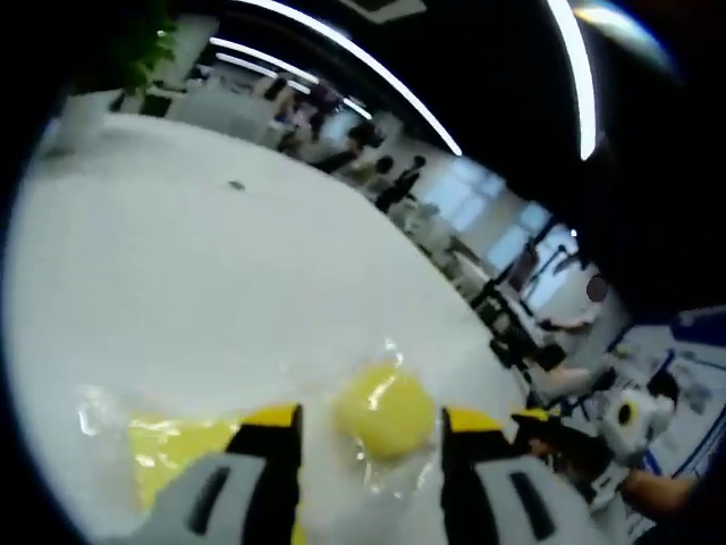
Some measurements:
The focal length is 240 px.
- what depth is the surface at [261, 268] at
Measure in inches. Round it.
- 10 in
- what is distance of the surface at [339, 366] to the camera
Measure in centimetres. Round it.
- 22 cm
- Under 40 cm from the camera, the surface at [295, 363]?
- Yes
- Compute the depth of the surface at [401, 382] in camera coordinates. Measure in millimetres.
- 185 mm
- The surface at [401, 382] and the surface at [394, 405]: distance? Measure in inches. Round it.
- 1 in
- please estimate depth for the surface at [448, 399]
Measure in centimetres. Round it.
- 28 cm
